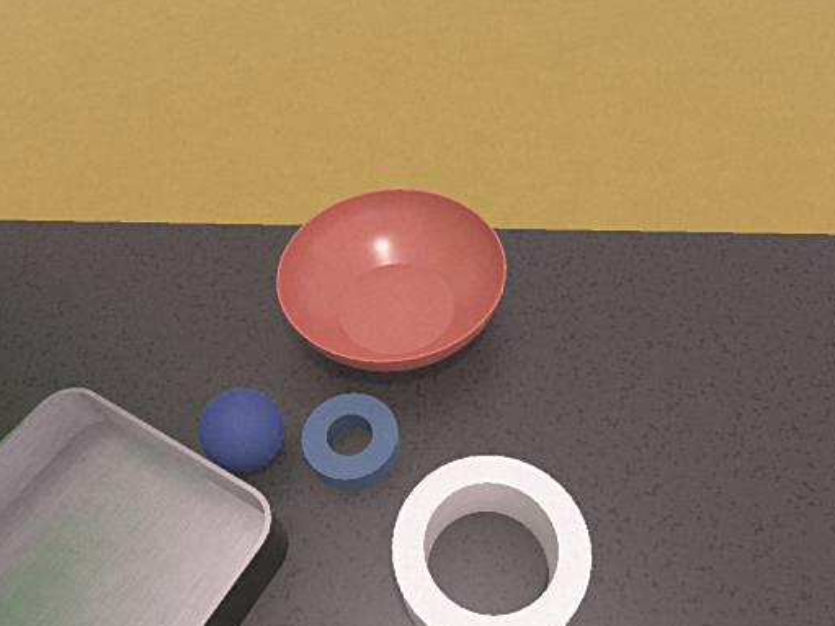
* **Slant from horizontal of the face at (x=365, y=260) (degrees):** 32
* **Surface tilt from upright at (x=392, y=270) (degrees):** 88
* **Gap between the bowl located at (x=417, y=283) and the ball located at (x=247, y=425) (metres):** 0.046
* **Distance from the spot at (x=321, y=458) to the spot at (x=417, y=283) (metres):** 0.176
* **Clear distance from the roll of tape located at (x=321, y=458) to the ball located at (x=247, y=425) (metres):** 0.012
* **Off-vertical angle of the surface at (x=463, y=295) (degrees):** 58
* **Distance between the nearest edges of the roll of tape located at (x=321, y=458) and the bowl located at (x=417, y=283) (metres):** 0.018
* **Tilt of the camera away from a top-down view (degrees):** 39
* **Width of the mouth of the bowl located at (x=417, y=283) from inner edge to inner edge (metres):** 0.168
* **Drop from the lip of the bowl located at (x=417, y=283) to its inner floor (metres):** 0.047
